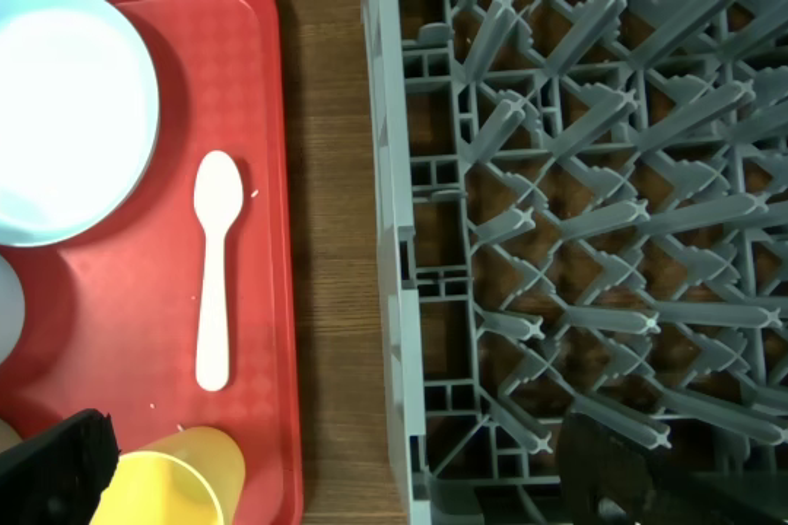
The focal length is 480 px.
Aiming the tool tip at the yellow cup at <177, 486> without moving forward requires 10.3 centimeters left and 19.3 centimeters down.
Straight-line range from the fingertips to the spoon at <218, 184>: 25.2 centimeters.
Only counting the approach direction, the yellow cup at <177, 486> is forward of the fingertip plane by 14.8 centimeters.
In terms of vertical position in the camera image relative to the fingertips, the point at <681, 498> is further down.
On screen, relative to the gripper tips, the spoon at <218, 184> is higher.
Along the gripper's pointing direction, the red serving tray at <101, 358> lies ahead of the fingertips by 19.8 centimeters.
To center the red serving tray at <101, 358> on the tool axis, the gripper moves 16.3 centimeters left and 12.7 centimeters down.
